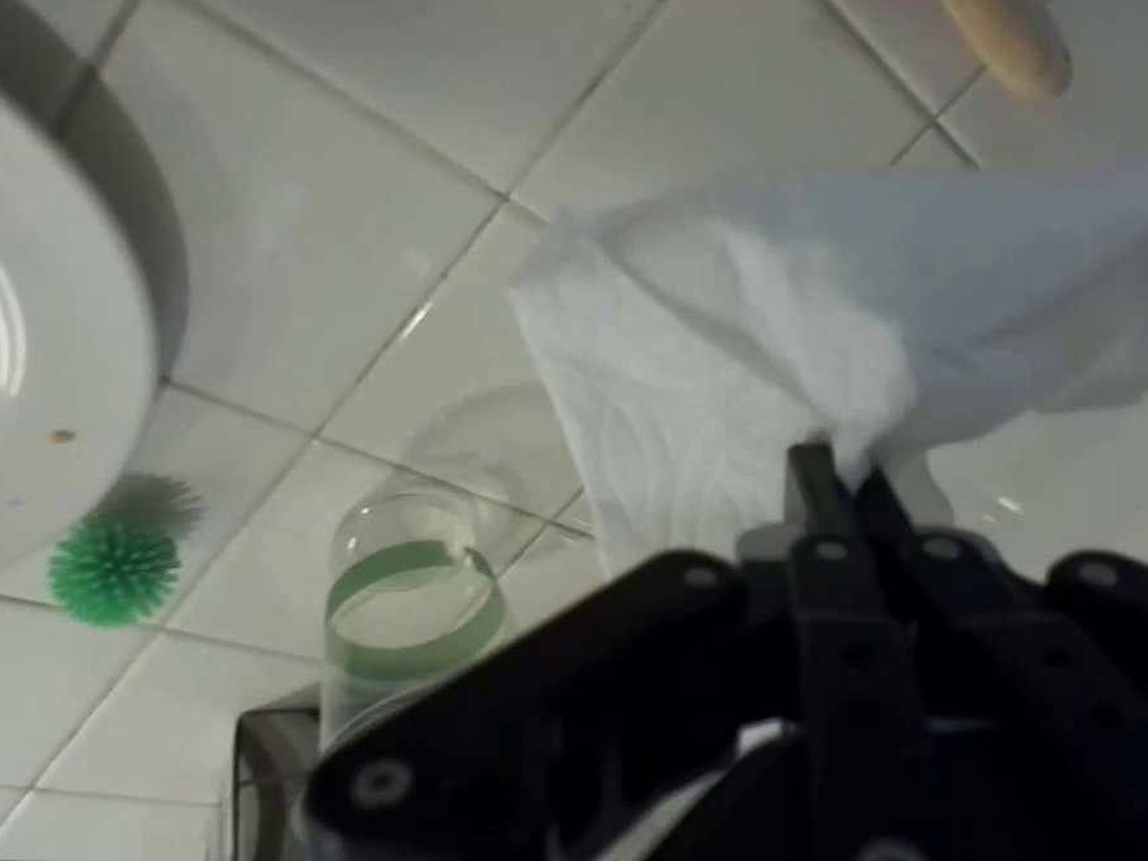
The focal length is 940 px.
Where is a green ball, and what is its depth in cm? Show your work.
Position in the image: (113, 569)
Endpoints: (99, 627), (124, 524)
Size in the image = sqrt((124 - 99)^2 + (627 - 524)^2) = 106 px
Real size: about 3.5 cm
Distance from the camera = focal length * real size / size in the image = 940 * 3.5 / 106 = 31.0 cm
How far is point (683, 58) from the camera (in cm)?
29.1
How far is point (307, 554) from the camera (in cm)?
37.3
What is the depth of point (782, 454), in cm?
17.2
